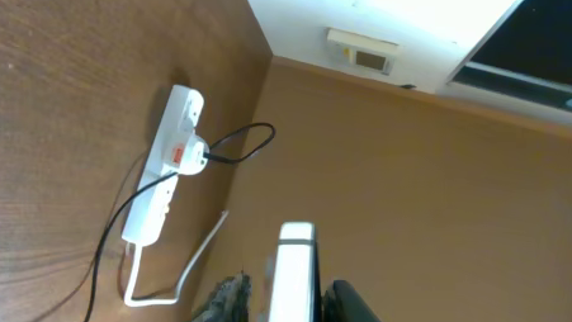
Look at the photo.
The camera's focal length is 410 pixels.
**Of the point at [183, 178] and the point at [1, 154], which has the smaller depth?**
The point at [1, 154].

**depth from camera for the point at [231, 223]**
35.0 in.

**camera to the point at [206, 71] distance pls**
23.6 in.

